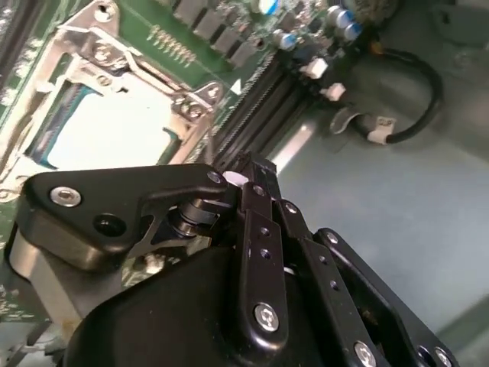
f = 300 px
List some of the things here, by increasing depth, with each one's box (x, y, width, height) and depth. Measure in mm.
blue capacitor: [273, 30, 25, 21]; 142 mm
black cable: [351, 49, 93, 95]; 145 mm
white plastic connector: [300, 58, 29, 22]; 146 mm
blue capacitor: [326, 5, 29, 24]; 146 mm
blue capacitor: [340, 22, 22, 19]; 153 mm
white plastic connector: [320, 83, 26, 19]; 159 mm

